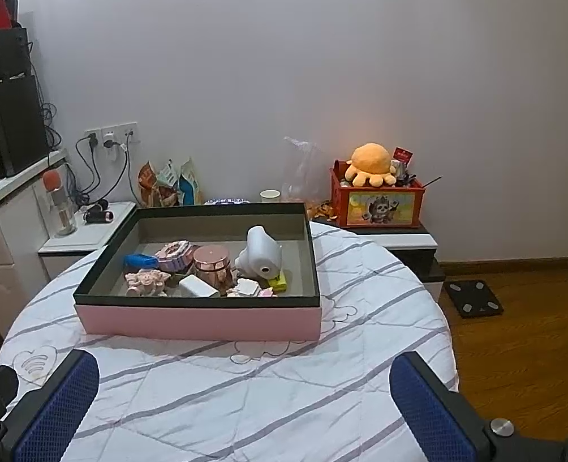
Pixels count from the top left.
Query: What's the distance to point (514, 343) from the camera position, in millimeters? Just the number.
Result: 1230
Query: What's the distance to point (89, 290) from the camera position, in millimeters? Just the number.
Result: 381
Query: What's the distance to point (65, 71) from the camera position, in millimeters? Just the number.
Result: 1150
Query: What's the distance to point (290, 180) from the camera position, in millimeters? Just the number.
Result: 1344
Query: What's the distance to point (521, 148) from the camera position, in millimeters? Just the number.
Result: 1365
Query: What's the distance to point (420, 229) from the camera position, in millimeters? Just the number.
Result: 1261
